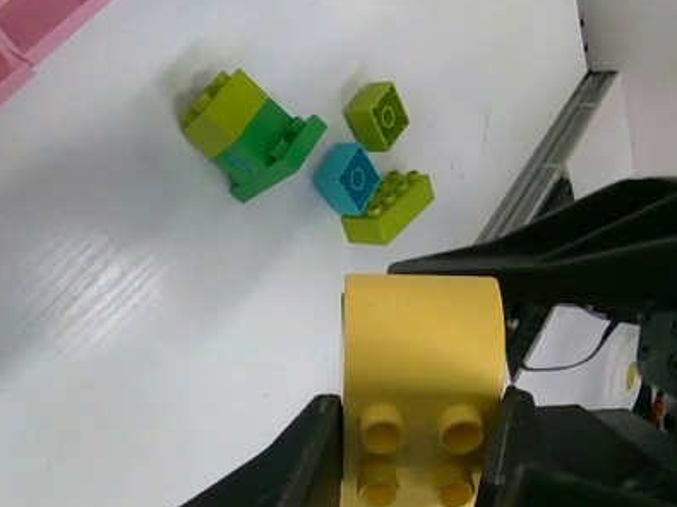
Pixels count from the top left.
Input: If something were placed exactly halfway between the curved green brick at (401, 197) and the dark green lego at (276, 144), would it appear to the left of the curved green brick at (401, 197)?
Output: yes
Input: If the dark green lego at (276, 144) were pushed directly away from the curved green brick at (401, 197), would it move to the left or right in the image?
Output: left
